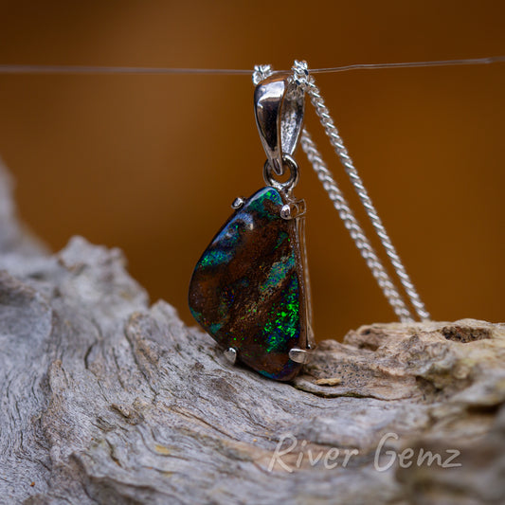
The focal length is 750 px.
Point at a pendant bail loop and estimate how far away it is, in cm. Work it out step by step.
Position in the image: (279, 117)
Edges: (278, 73), (279, 174)
Apparent size = sqrt((279 - 278)^2 + (174 - 73)^2) = 101 px
True size ≈ 1.0 cm
Depth = focal length * true size / apparent size = 750 * 1.0 / 101 = 7.4 cm
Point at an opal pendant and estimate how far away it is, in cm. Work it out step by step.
Position in the image: (262, 254)
Edges: (251, 368), (279, 75)
Apparent size = sqrt((279 - 251)^2 + (368 - 75)^2) = 294 px
True size ≈ 2.9 cm
Depth = focal length * true size / apparent size = 750 * 2.9 / 294 = 7.4 cm
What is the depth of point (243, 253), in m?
0.07
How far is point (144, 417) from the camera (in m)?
0.07
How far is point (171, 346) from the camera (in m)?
0.08
